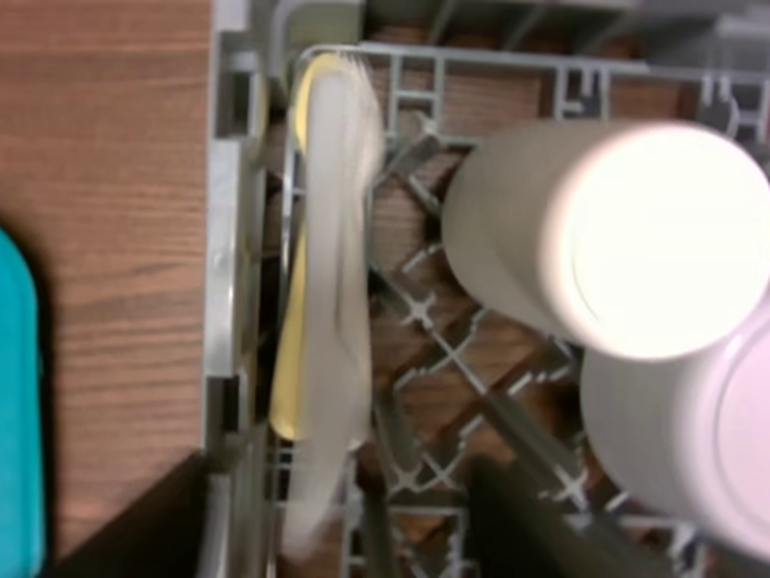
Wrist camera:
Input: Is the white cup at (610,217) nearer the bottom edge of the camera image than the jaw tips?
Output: No.
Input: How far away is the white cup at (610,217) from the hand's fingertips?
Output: Approx. 8.6cm.
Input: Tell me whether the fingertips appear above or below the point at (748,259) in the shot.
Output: Below.
